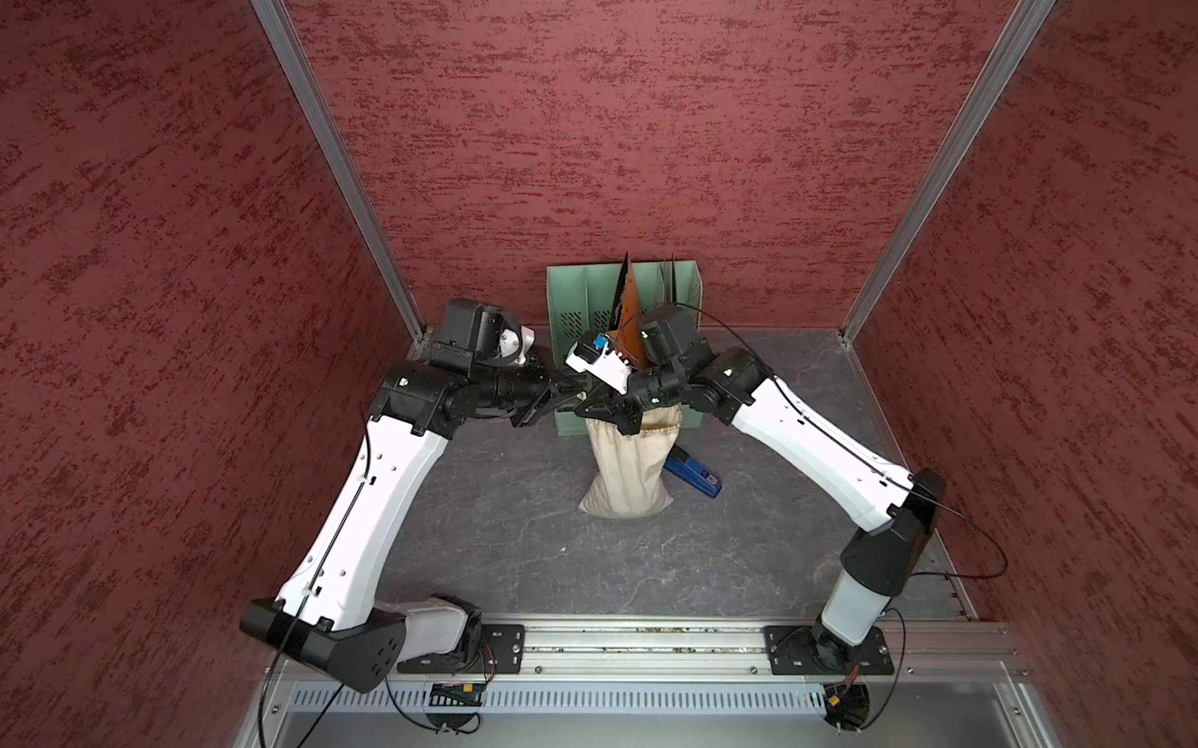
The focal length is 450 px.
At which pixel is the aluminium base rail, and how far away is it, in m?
(573, 666), 0.744 m
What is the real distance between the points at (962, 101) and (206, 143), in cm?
122.7
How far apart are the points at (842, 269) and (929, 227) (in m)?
0.196
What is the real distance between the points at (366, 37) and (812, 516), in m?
1.187
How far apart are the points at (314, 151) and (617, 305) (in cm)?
63.9
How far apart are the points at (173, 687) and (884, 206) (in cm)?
145.1
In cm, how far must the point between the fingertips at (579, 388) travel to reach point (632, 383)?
8.8
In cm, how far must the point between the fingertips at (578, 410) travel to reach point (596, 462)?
10.8
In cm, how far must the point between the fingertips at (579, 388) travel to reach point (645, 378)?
10.9
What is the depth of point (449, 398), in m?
0.442
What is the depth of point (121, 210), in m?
0.515
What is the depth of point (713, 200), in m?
0.978
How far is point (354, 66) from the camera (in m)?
0.787
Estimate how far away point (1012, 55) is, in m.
0.752
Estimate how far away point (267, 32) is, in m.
0.724
